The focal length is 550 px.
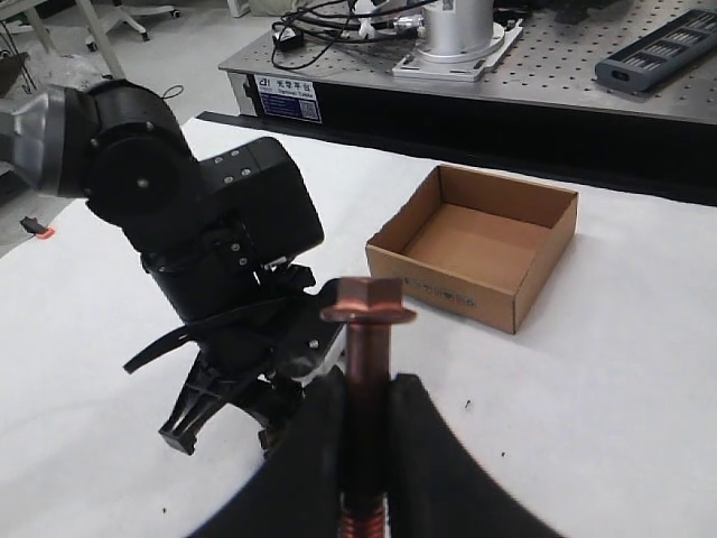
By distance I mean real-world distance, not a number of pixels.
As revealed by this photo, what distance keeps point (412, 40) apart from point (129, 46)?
309.6 centimetres

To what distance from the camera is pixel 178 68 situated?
2986 mm

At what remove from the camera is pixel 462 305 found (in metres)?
0.48

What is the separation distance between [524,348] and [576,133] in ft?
1.04

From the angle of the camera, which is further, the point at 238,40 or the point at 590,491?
the point at 238,40

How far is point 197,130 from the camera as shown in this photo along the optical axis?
0.88 meters

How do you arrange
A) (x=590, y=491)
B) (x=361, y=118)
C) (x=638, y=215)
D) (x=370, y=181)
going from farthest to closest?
1. (x=361, y=118)
2. (x=370, y=181)
3. (x=638, y=215)
4. (x=590, y=491)

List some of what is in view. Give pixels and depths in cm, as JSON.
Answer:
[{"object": "cardboard box", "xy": [448, 294], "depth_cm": 48.3}]

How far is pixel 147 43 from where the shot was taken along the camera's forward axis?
3.36m

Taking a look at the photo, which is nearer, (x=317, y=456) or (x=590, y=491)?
(x=317, y=456)

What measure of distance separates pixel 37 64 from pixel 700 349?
9.096ft

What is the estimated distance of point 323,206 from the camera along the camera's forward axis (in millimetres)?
668

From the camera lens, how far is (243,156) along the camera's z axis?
306mm

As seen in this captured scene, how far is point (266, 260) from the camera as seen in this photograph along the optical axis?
0.32 m

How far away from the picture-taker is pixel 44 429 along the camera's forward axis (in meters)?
0.49

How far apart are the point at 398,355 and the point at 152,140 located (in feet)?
0.95

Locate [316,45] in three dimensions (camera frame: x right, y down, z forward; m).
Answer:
(-0.078, -0.323, 0.892)

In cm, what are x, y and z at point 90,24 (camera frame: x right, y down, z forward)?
(-117.2, -93.9, 235.6)
